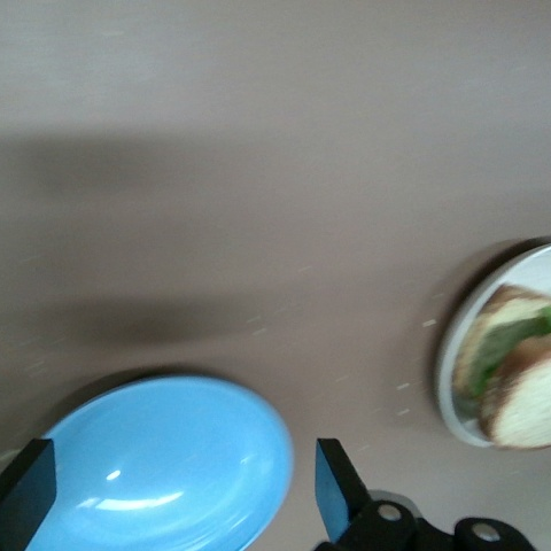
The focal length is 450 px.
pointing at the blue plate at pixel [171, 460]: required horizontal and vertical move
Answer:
2.3 cm to the left / 8.9 cm down
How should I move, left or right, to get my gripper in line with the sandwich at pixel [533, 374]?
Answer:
right
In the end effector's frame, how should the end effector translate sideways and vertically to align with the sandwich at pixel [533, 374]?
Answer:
24.8 cm to the right / 2.3 cm down
